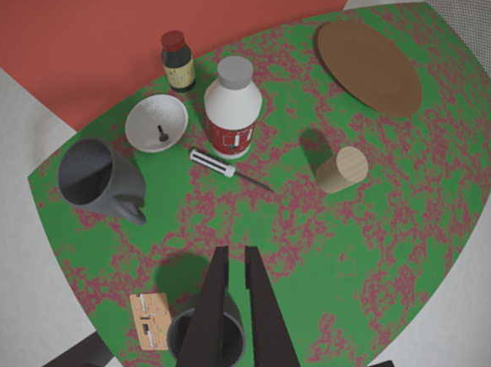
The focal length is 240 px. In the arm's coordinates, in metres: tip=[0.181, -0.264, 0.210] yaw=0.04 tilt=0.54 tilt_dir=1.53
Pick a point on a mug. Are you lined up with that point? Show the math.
Mug: pixel (94, 175)
Spot straight below the gripper: (229, 246)
Offset right in the image: about -0.188 m
Offset up in the image: about 0.091 m
Image right, in the arm's axes = (cos(yaw), sin(yaw)) = (cos(0.04), sin(0.04)) = (0.999, 0.040)
Image up, in the arm's axes = (-sin(yaw), cos(yaw)) = (-0.040, 0.999)
Move = offset right * image right + offset up * image up = -0.188 * (0.999, 0.040) + 0.091 * (-0.040, 0.999) = (-0.191, 0.083) m
New position = tip + move = (0.181, -0.264) + (-0.191, 0.083) = (-0.010, -0.181) m
Distance to move = sqrt((-0.191)^2 + 0.083^2) = 0.208 m
Lined up (within 0.02 m)? 0.208 >= 0.02, so no
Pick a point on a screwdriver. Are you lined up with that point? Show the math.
Screwdriver: pixel (218, 166)
Spot straight below the gripper: (229, 246)
Offset right in the image: about -0.015 m
Offset up in the image: about 0.104 m
Image right, in the arm's axes = (cos(yaw), sin(yaw)) = (cos(0.04), sin(0.04)) = (0.999, 0.040)
Image up, in the arm's axes = (-sin(yaw), cos(yaw)) = (-0.040, 0.999)
Move = offset right * image right + offset up * image up = -0.015 * (0.999, 0.040) + 0.104 * (-0.040, 0.999) = (-0.019, 0.103) m
New position = tip + move = (0.181, -0.264) + (-0.019, 0.103) = (0.162, -0.161) m
Distance to move = sqrt((-0.019)^2 + 0.103^2) = 0.105 m
Lined up (within 0.02 m)? 0.105 >= 0.02, so no
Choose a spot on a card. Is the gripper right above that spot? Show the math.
Card: pixel (151, 319)
Spot straight below the gripper: (229, 246)
Offset right in the image: about -0.108 m
Offset up in the image: about -0.107 m
Image right, in the arm's axes = (cos(yaw), sin(yaw)) = (cos(0.04), sin(0.04)) = (0.999, 0.040)
Image up, in the arm's axes = (-sin(yaw), cos(yaw)) = (-0.040, 0.999)
Move = offset right * image right + offset up * image up = -0.108 * (0.999, 0.040) + (-0.107) * (-0.040, 0.999) = (-0.104, -0.111) m
New position = tip + move = (0.181, -0.264) + (-0.104, -0.111) = (0.077, -0.375) m
Distance to move = sqrt((-0.104)^2 + (-0.111)^2) = 0.152 m
Lined up (within 0.02 m)? 0.152 >= 0.02, so no
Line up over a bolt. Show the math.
Bolt: pixel (163, 136)
Spot straight below the gripper: (229, 246)
Offset right in the image: about -0.092 m
Offset up in the image: about 0.147 m
Image right, in the arm's axes = (cos(yaw), sin(yaw)) = (cos(0.04), sin(0.04)) = (0.999, 0.040)
Image up, in the arm's axes = (-sin(yaw), cos(yaw)) = (-0.040, 0.999)
Move = offset right * image right + offset up * image up = -0.092 * (0.999, 0.040) + 0.147 * (-0.040, 0.999) = (-0.098, 0.143) m
New position = tip + move = (0.181, -0.264) + (-0.098, 0.143) = (0.083, -0.121) m
Distance to move = sqrt((-0.098)^2 + 0.143^2) = 0.173 m
Lined up before the move (within 0.02 m)? 0.173 >= 0.02, so no
